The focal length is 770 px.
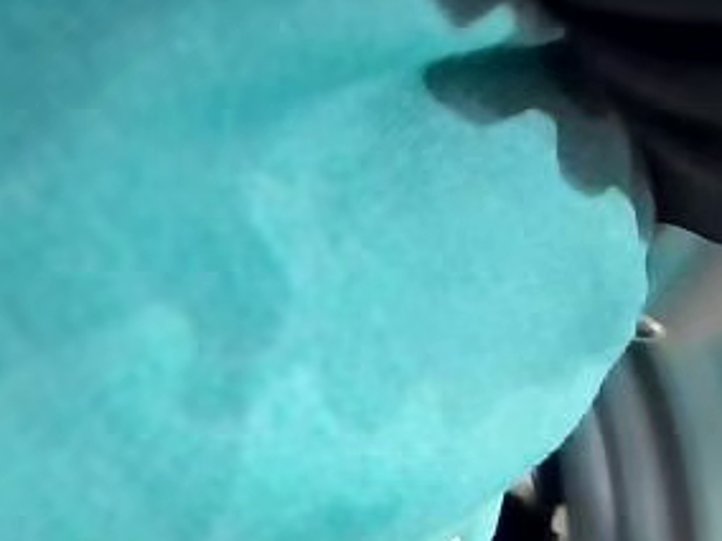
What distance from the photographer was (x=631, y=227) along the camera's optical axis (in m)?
0.078

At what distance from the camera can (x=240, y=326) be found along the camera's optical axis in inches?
2.60

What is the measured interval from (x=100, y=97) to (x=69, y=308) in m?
0.016

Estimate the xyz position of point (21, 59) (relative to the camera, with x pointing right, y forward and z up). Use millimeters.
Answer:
(-23, 53, 14)

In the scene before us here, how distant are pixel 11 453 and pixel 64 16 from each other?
1.30 inches

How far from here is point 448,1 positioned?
2.44 inches

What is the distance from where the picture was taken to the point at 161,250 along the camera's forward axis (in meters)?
0.062

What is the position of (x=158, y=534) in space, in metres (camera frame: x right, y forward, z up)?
(-0.017, 0.068, -0.023)

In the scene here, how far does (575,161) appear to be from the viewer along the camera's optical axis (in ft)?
0.234

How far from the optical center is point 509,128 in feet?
0.218

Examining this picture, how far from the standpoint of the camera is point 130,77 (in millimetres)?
55

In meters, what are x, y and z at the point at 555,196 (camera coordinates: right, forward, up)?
(0.018, 0.071, 0.007)

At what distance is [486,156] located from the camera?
0.215 ft

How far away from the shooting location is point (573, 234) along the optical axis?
0.073m
